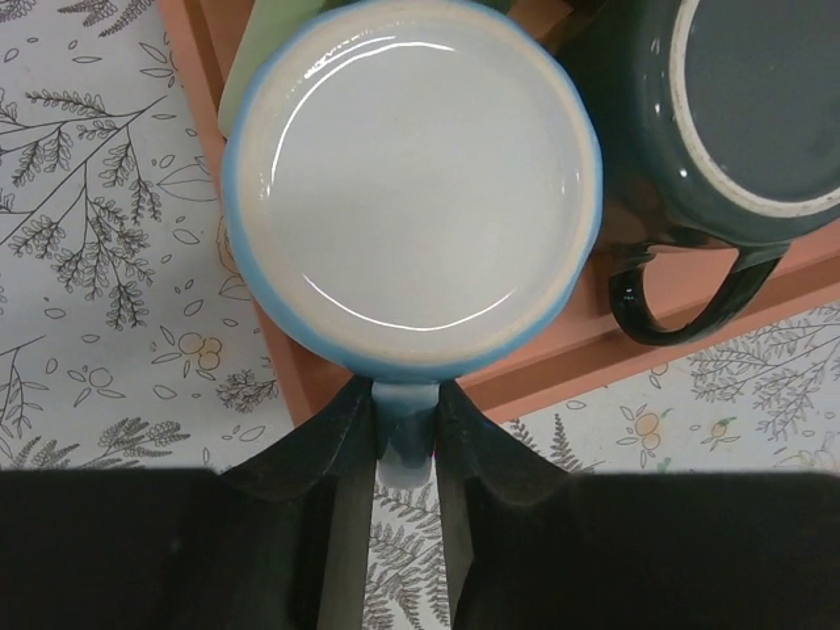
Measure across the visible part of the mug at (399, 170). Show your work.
True size ≈ 7.6 cm
Edge pixels: (302, 31), (521, 344)
Size in the image = sqrt((521 - 302)^2 + (344 - 31)^2) = 382 px
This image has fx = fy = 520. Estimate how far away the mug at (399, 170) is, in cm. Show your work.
Depth = focal length * true size / size in the image = 520 * 7.6 / 382 = 10.3 cm
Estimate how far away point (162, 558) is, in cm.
3.0
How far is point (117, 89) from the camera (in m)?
0.185
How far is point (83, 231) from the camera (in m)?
0.190
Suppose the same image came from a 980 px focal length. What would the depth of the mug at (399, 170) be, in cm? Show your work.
Depth = focal length * true size / size in the image = 980 * 7.6 / 382 = 19.5 cm
